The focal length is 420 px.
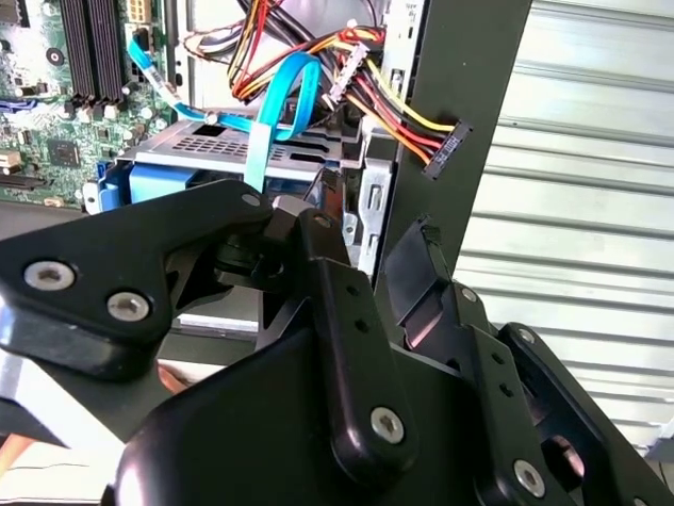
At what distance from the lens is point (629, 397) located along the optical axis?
0.482 meters

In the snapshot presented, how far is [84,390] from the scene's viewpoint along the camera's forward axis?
61mm

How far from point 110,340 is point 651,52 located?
40.3cm

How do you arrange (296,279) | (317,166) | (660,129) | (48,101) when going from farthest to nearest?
(660,129) → (48,101) → (317,166) → (296,279)

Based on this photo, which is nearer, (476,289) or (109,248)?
(109,248)

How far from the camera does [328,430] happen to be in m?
0.066

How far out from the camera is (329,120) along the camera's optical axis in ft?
0.961

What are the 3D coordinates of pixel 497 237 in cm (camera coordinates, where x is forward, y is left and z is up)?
(38.9, -14.9, 1.5)

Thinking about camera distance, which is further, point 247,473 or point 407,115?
point 407,115

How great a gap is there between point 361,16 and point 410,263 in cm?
22.5

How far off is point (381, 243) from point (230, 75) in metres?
0.150

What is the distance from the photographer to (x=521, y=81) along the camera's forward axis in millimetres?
325

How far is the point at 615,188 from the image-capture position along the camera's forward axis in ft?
1.198

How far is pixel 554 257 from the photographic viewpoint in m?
0.398

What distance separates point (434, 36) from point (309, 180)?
0.086 m

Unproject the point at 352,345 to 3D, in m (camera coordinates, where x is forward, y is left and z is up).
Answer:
(0.076, -0.003, -0.017)

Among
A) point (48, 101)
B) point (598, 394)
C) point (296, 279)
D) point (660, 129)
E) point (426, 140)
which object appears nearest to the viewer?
point (296, 279)

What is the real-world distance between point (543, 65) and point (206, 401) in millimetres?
353

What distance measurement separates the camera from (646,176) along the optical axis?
360 mm

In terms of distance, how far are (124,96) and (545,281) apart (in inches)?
15.91

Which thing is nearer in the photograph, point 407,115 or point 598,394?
point 407,115

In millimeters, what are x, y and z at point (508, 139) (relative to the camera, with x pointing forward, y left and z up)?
(346, -141, 94)

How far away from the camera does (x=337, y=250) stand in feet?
0.355
